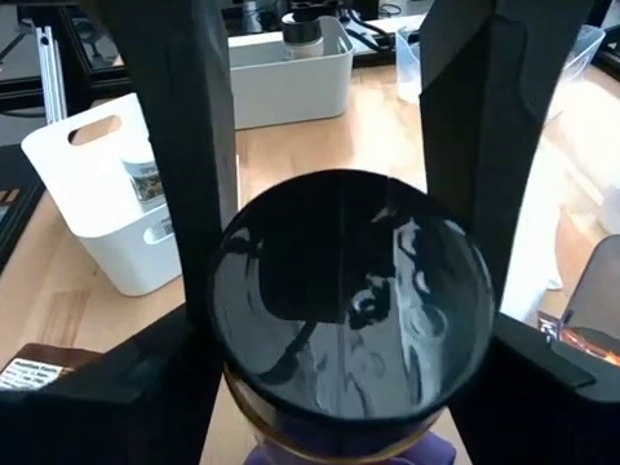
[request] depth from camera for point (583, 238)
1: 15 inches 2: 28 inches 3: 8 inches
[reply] 1
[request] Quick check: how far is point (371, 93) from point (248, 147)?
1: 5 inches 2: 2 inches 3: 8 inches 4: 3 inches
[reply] 3
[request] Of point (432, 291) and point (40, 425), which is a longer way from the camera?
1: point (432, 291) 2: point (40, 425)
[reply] 1
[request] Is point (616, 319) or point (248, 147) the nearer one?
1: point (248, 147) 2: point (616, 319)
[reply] 2
